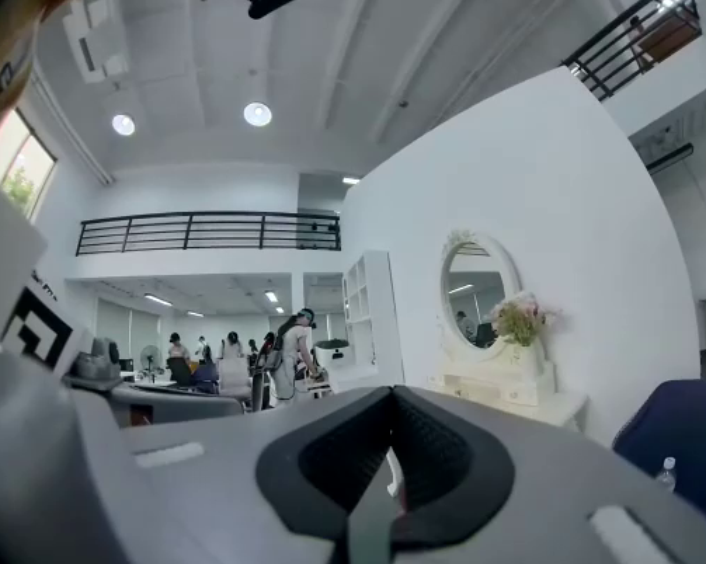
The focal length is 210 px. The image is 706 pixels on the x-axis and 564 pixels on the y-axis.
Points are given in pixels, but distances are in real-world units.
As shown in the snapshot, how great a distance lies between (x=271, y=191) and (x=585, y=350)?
5356 mm

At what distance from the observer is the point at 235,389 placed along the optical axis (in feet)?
9.65

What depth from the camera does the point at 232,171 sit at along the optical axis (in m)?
4.39

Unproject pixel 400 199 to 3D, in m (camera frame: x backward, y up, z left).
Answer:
(-1.872, 0.775, -0.430)

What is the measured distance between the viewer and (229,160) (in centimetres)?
420.6

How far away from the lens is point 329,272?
410.2 centimetres

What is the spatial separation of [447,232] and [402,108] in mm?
4046

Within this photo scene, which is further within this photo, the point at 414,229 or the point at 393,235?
the point at 393,235

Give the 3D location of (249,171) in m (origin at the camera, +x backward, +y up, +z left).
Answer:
(-4.480, 2.492, 2.453)

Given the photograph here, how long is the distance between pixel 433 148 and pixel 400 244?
0.86 m

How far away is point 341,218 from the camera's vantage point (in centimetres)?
419.7

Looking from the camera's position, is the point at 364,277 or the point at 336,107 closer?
the point at 364,277

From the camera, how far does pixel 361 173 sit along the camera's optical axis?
178.79 inches

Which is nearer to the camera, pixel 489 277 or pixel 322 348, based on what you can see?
pixel 489 277

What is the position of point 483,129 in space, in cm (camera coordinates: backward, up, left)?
(-90.8, 89.0, -70.7)

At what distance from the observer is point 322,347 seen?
3.05m

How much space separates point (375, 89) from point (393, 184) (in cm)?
301.1

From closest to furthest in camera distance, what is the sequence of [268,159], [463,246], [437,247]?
[463,246], [437,247], [268,159]

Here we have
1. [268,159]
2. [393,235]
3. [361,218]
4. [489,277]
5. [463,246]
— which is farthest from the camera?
[268,159]

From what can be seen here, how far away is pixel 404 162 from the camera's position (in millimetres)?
1816

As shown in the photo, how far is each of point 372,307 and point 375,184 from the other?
1602mm

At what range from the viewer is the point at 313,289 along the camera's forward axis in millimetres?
4719

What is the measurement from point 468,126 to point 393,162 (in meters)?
1.10
